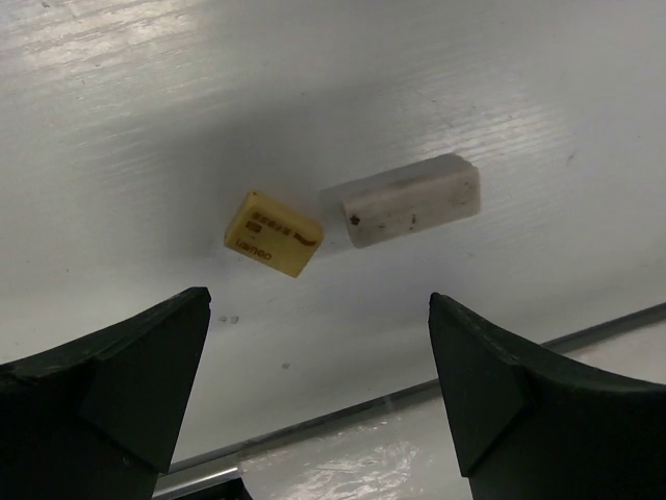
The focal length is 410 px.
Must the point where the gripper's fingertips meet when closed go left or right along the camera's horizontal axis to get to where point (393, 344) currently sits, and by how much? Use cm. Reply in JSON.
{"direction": "right", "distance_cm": 3.7}

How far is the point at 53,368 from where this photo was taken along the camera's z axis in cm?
7.4

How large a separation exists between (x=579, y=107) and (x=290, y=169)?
0.385ft

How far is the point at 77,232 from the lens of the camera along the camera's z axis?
152 millimetres

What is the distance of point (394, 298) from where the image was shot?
0.638ft

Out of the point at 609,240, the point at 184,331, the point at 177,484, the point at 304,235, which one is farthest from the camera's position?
the point at 177,484

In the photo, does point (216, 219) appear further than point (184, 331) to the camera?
Yes

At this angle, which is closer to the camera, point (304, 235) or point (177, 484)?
point (304, 235)

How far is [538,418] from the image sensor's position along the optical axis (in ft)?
0.232

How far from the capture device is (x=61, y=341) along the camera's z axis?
0.174 m

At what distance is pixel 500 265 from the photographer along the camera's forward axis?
195mm

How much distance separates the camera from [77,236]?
0.153m

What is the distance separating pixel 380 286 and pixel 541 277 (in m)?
0.084

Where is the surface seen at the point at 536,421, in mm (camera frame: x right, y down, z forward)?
(36, 30, 72)

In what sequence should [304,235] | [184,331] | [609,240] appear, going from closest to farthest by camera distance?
[184,331] → [304,235] → [609,240]

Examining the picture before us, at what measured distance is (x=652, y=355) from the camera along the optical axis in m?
0.246

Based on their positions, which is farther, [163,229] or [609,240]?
[609,240]

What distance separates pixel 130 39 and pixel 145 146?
0.033m

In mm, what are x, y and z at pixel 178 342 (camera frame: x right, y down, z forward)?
(-46, 26, 120)

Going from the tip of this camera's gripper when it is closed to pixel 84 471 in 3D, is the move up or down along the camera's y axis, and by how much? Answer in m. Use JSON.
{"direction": "down", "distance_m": 0.025}

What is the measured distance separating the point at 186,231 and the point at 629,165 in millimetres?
192

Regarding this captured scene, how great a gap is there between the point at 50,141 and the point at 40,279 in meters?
0.057

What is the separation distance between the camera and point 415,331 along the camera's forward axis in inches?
8.18

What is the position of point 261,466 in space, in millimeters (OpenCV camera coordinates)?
(-41, 122, 233)

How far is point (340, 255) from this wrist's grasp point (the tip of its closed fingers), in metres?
0.033

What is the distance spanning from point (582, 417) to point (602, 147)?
0.507ft

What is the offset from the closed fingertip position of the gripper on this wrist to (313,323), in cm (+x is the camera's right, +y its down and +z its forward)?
(-0.3, 1.6, 4.4)
